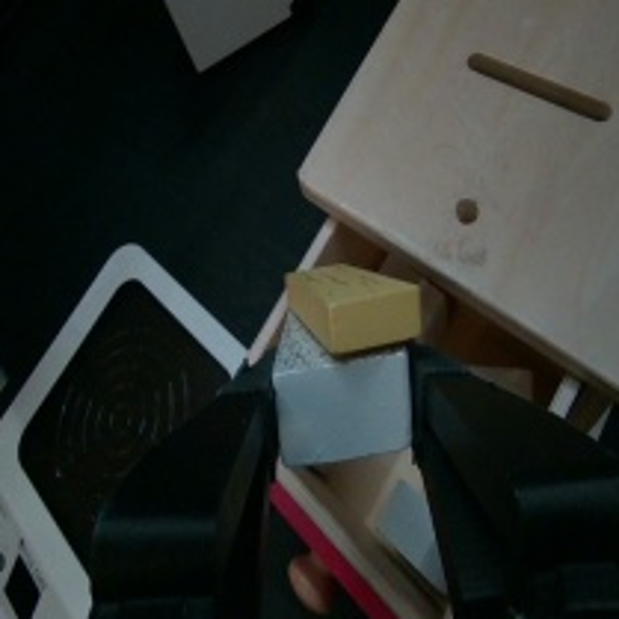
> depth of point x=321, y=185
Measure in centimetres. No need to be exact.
Depth: 14 cm.
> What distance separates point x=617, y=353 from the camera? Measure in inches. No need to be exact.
4 in, roughly.
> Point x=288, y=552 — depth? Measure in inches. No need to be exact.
Approximately 8 in.
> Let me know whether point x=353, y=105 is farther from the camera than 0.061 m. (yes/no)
yes
